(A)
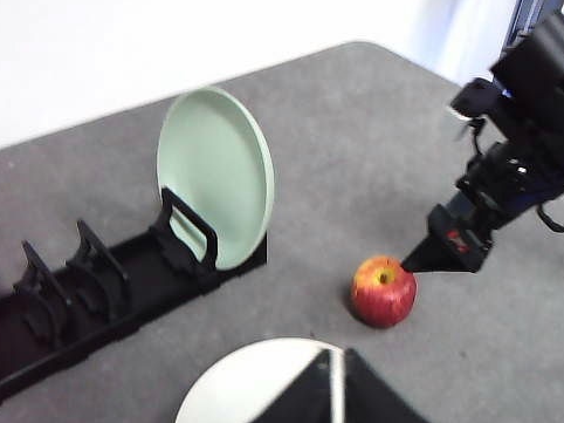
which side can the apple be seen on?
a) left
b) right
b
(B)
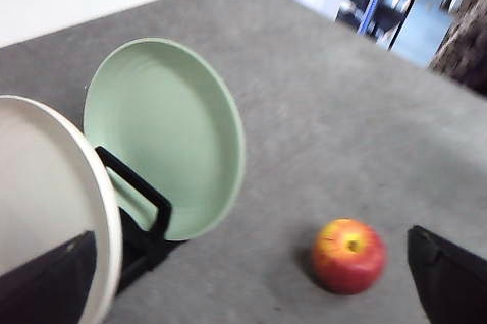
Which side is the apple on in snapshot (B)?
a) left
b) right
b
